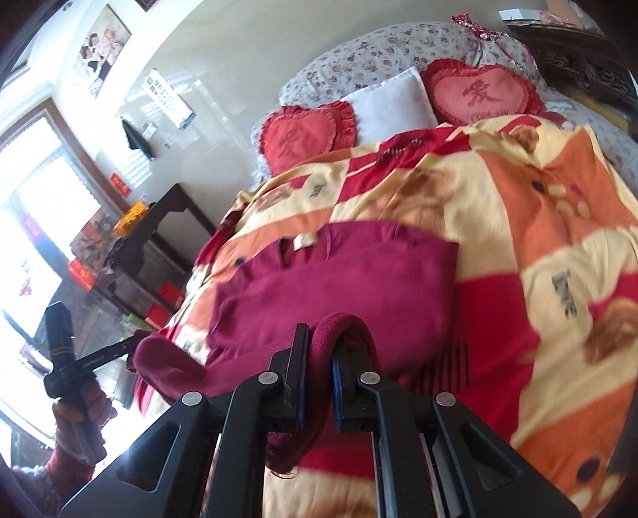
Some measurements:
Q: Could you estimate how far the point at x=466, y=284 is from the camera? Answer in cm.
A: I'd estimate 23.2 cm.
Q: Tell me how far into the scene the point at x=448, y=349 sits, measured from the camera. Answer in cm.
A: The camera is 21.1 cm from the point at x=448, y=349.
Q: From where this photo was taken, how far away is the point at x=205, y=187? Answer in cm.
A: Roughly 166.7 cm.
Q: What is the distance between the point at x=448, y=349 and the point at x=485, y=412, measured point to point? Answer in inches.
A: Estimated: 3.0 in.
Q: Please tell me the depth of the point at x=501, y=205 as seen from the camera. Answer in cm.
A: The camera is 24.9 cm from the point at x=501, y=205.
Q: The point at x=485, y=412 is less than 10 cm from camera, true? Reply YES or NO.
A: NO.
